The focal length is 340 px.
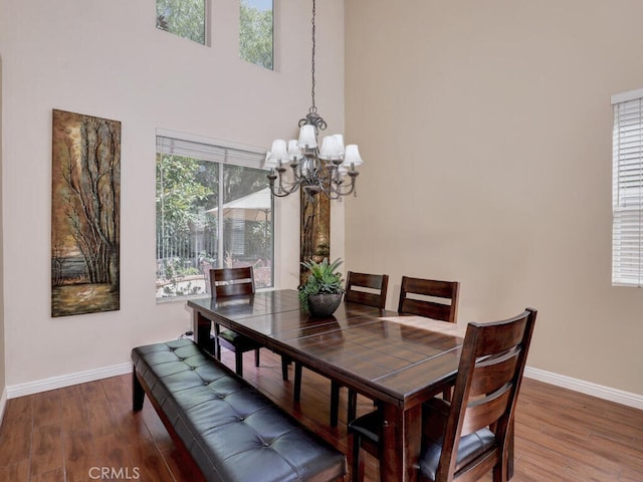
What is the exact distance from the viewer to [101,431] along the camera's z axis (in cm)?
218

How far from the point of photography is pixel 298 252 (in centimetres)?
453

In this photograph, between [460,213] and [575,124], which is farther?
[460,213]

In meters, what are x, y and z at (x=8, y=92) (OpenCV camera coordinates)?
(-2.46, -1.16, 2.68)

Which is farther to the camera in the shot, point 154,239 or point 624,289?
point 154,239

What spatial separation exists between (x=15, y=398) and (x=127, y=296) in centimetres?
105

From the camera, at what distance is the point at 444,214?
3.67 meters

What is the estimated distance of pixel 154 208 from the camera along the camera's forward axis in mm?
3383

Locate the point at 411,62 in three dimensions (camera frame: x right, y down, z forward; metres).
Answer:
(1.05, -2.09, 4.00)

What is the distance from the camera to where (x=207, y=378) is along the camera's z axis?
1.90 meters

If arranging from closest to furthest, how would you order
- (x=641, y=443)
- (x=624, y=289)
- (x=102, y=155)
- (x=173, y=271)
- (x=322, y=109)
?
(x=641, y=443) → (x=624, y=289) → (x=102, y=155) → (x=173, y=271) → (x=322, y=109)

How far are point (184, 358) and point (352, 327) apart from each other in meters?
1.11

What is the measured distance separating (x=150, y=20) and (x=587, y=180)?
4.21 meters

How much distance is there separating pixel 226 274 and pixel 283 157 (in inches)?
46.8

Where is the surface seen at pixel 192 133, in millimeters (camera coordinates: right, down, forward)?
(-1367, -1144, 3615)

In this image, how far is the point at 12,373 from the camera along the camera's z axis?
2.69 meters

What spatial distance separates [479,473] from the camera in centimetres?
136

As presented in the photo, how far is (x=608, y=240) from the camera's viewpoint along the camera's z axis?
262cm

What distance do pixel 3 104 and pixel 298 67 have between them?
3.10 meters

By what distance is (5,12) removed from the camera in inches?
106

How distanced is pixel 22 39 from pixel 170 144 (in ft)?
4.28

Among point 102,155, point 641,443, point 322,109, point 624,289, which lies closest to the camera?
point 641,443

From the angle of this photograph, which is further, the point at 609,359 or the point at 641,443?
the point at 609,359
